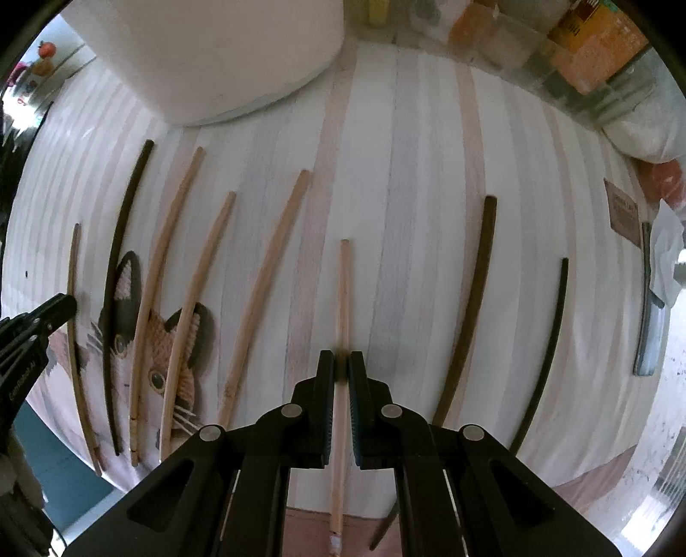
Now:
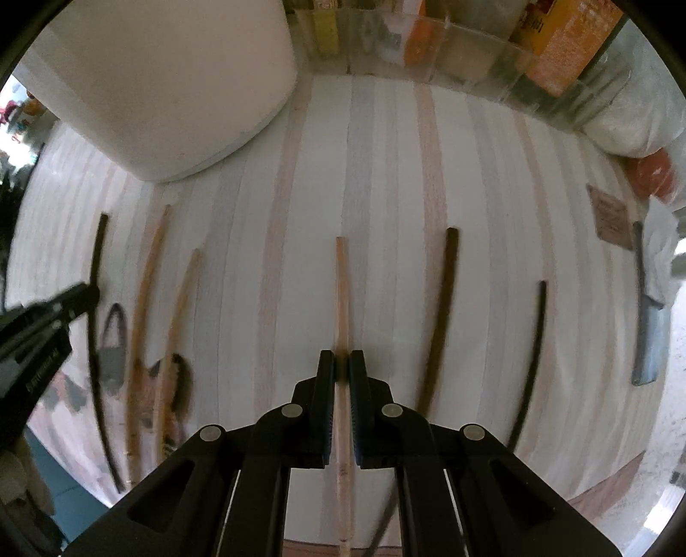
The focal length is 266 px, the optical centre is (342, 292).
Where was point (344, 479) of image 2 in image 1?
hidden
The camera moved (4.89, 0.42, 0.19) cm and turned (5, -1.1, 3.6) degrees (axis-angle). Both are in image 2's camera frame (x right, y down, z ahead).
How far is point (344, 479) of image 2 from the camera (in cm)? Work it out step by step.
In image 1: hidden, so can't triangulate
Estimated depth ≈ 10.7 cm
